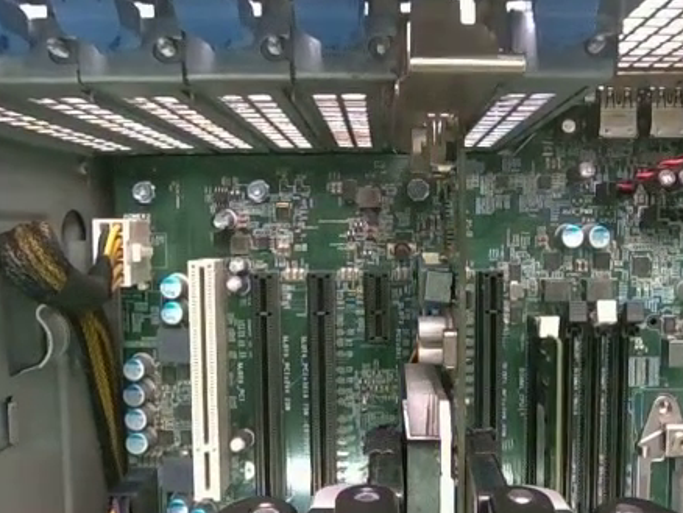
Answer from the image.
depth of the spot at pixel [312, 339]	22.8 centimeters
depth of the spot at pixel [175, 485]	23.2 centimeters
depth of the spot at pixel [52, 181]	20.4 centimeters
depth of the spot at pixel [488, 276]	21.7 centimeters
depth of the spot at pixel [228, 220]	22.5 centimeters
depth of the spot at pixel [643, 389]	22.1 centimeters
